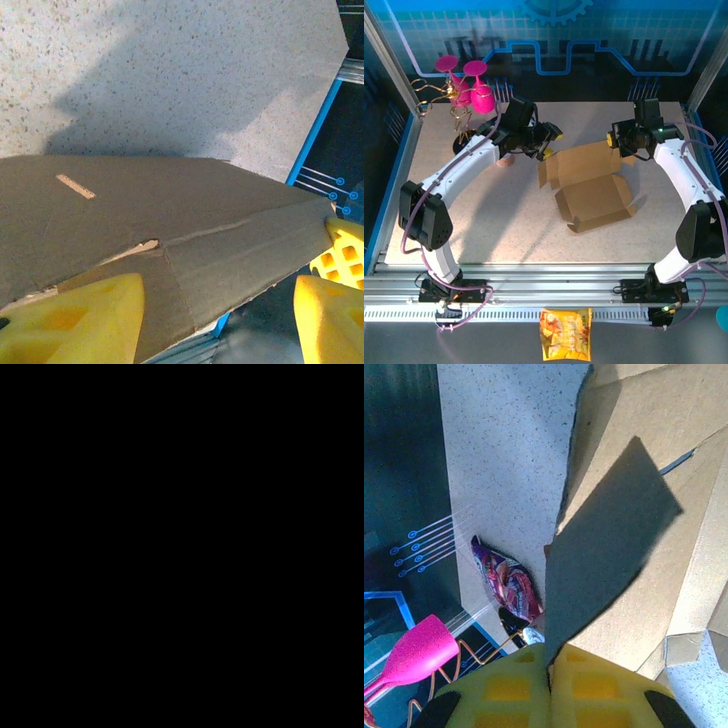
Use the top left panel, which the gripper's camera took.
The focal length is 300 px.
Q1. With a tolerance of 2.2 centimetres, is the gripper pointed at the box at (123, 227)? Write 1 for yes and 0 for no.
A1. 0

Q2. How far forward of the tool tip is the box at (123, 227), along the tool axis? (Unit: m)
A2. 0.037

